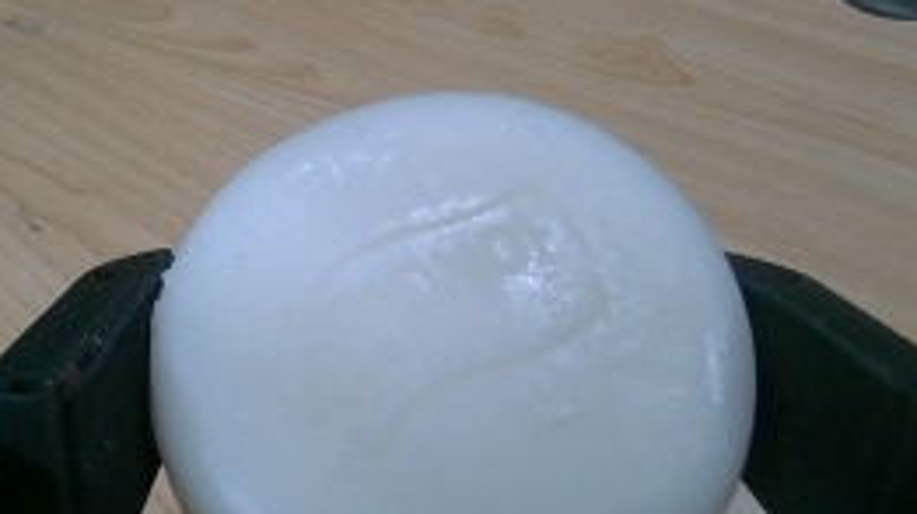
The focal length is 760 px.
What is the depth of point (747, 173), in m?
0.247
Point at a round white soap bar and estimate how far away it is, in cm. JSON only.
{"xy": [453, 368], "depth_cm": 7.7}
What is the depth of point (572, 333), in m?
0.078
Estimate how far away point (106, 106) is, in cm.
31.2
